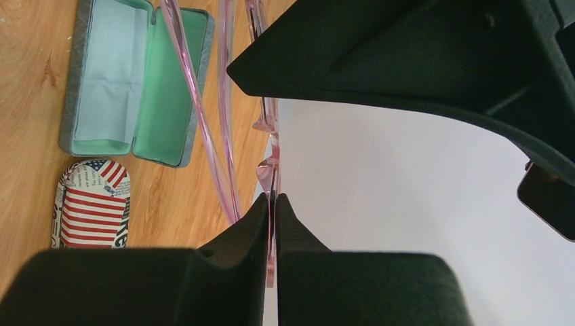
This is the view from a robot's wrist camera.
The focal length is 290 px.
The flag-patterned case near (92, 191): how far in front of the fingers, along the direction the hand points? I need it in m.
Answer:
Around 0.070 m forward.
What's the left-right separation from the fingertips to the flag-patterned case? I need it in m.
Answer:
Roughly 0.173 m left for the flag-patterned case.
